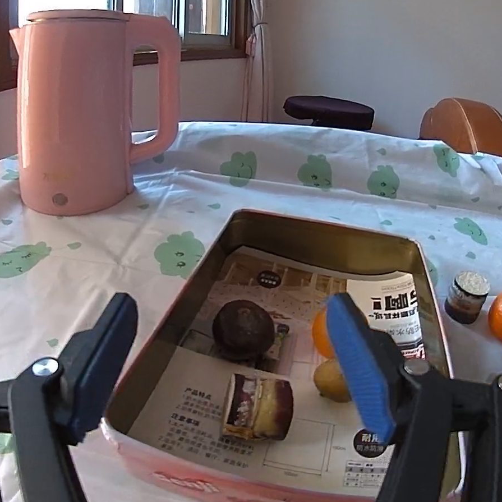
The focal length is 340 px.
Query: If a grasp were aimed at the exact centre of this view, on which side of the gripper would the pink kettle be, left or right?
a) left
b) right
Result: a) left
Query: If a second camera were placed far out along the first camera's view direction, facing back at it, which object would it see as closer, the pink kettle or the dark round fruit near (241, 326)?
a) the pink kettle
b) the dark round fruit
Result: a) the pink kettle
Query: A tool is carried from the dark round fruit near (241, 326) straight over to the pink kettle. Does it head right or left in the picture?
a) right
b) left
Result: b) left
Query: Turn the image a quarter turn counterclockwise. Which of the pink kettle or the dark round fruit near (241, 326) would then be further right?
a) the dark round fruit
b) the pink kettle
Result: a) the dark round fruit
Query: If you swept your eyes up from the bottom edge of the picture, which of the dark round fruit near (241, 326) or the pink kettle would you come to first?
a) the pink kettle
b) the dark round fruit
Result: b) the dark round fruit
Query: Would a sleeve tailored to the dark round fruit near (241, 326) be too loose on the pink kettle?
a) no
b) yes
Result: a) no
